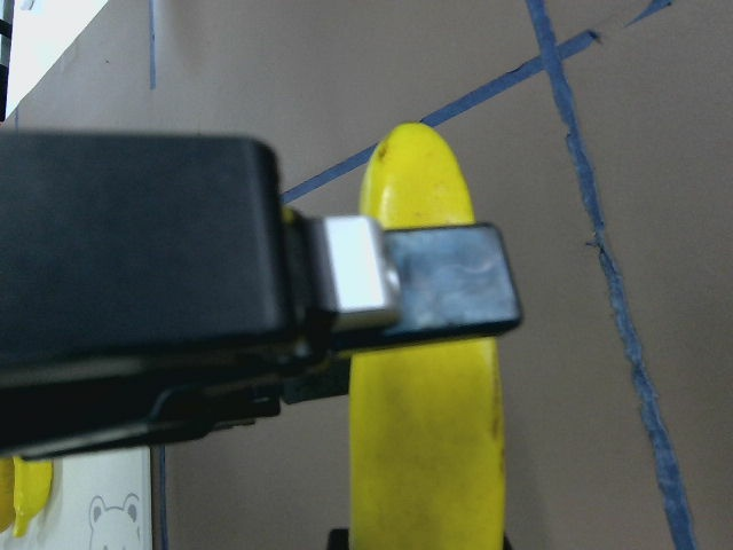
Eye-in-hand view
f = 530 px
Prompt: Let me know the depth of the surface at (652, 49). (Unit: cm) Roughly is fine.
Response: 26 centimetres.

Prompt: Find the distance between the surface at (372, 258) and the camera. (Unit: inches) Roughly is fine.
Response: 4 inches.

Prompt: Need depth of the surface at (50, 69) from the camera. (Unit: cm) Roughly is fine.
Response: 79 centimetres.

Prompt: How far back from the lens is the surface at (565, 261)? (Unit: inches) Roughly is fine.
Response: 11 inches.

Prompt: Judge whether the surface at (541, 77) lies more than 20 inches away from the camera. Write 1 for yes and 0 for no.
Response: 0

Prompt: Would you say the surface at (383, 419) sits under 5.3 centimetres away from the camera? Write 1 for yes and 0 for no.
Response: 0

